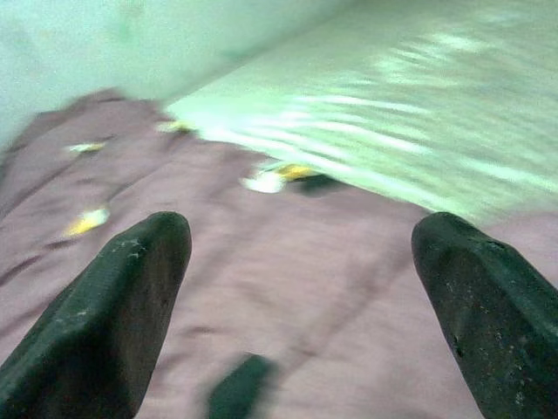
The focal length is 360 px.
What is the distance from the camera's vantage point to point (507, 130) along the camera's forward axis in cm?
34.7

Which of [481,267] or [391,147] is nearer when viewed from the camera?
[481,267]

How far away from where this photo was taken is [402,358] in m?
0.19

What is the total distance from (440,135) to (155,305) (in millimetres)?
381

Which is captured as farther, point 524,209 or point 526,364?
point 524,209

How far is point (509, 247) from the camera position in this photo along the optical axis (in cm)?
7.4

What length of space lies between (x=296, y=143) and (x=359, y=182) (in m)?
0.17

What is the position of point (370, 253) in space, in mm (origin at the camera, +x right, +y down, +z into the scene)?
(59, 29, 239)

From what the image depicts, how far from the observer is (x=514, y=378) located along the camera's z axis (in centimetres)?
6.3

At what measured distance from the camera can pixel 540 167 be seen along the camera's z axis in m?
0.29

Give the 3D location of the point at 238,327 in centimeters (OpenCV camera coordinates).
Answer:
(-2.9, 7.9, 24.1)

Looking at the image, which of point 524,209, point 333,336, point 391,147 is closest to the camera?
point 333,336

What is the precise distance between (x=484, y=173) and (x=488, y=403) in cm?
28.7

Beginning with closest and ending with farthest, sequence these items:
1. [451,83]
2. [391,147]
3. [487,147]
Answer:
1. [487,147]
2. [391,147]
3. [451,83]

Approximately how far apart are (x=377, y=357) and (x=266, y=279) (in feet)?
0.34

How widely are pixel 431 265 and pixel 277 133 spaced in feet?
1.67

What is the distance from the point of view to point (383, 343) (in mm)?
197

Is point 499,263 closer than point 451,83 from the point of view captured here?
Yes

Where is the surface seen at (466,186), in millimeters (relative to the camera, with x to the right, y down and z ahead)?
(160, -20, 308)

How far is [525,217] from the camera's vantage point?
0.25 meters

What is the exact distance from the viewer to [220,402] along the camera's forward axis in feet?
0.66

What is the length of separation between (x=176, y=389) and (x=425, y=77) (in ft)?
1.69

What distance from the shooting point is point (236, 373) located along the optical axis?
8.35 inches
